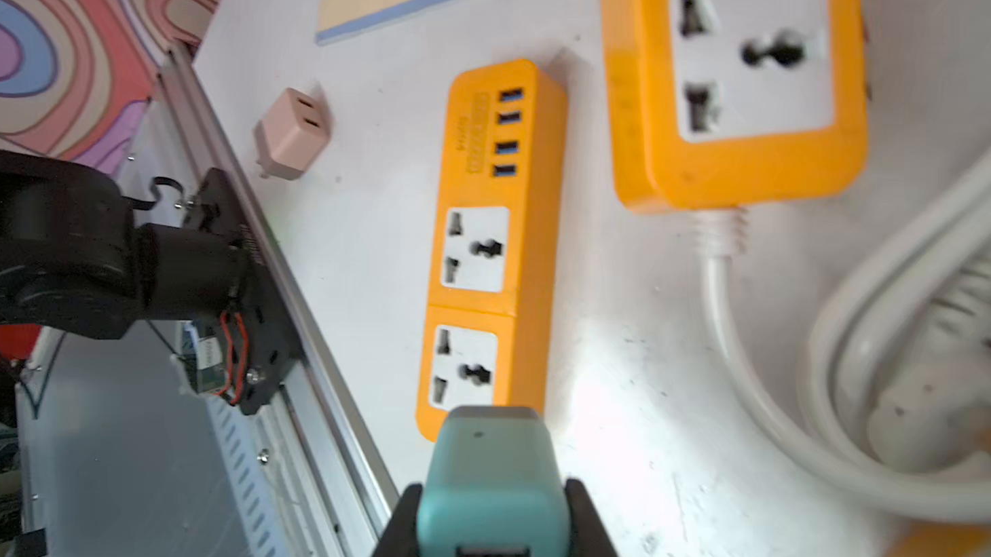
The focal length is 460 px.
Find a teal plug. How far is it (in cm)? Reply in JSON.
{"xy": [493, 510], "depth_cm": 7.1}
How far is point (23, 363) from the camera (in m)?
0.649
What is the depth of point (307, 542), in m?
0.276
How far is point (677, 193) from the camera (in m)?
0.103
